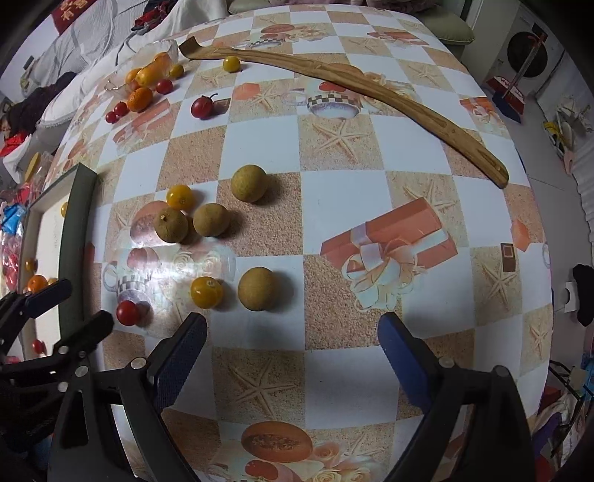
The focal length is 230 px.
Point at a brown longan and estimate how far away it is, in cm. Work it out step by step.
Pixel: (257, 288)
Edge pixels: (258, 267), (258, 311)
Apparent size = 311 - 267 = 44 px
Actual size: about 2.7 cm
Distance from the camera = focal length * actual size / apparent size = 230 * 2.7 / 44 = 14.1 cm
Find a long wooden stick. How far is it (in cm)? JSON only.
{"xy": [360, 82], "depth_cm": 17.0}
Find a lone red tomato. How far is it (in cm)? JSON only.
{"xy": [202, 106], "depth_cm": 17.6}
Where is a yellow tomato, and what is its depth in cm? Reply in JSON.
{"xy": [180, 197], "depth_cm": 15.6}
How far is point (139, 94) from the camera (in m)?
0.19
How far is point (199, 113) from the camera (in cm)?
18.0
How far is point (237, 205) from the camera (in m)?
0.17
